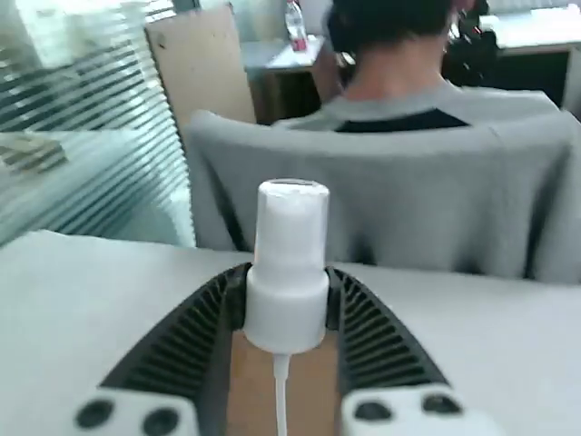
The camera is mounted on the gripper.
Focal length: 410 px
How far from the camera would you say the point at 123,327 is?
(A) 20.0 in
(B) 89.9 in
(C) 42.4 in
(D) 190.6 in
(A)
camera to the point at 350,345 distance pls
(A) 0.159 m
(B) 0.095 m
(B)
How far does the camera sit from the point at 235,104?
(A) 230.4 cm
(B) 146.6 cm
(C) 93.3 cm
(B)
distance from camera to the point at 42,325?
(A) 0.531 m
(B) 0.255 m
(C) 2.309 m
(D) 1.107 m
(A)
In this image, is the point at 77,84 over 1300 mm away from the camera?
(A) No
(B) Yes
(A)
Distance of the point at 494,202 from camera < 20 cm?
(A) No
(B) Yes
(A)
